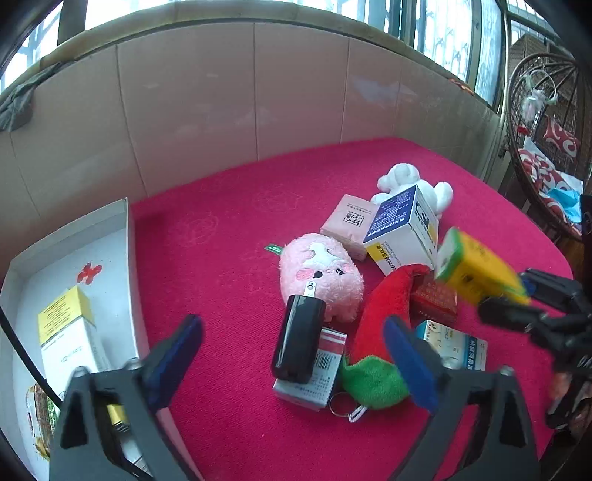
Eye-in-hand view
camera-to-white plush distance ... 0.252m.
d(the pink box seen at x=350, y=222, the spot at x=211, y=258) ... 0.140m.
can see the black charger ... Yes.
nearer the camera, the spot at x=414, y=76 or the spot at x=137, y=217 ... The spot at x=137, y=217.
